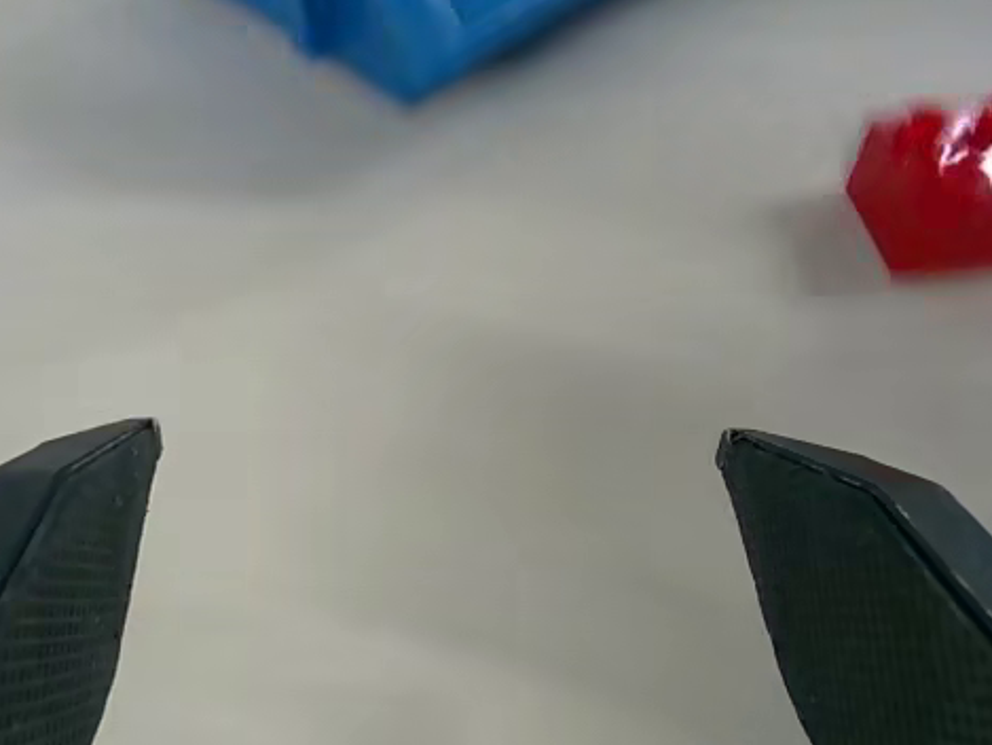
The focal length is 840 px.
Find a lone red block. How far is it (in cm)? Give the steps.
Pixel: (957, 185)
Edge pixels: (946, 108), (962, 272)
Apparent size = sqrt((962 - 946)**2 + (272 - 108)**2) = 165 px
Actual size ~ 3.5 cm
Depth = focal length * actual size / apparent size = 840 * 3.5 / 165 = 17.8 cm
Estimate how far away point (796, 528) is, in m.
0.08
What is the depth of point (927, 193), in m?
0.17
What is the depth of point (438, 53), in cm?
20.6
